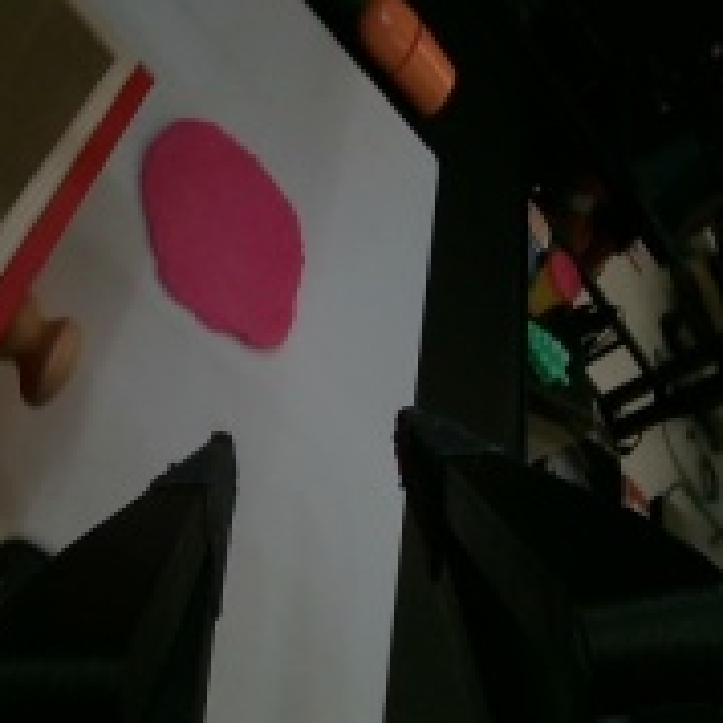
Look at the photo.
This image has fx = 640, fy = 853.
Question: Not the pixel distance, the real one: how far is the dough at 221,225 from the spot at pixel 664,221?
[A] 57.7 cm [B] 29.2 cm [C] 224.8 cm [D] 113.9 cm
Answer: A

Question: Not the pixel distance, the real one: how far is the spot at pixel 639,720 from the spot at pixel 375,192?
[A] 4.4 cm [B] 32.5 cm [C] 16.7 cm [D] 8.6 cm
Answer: B

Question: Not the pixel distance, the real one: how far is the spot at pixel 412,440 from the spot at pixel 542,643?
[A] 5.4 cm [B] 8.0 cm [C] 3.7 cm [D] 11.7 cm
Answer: A

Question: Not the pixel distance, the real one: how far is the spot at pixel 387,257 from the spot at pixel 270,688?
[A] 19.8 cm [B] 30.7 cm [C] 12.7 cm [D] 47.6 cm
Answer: A

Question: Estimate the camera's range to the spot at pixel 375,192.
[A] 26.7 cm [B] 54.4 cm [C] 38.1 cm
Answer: C

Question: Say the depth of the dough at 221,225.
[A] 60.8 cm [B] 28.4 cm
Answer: B

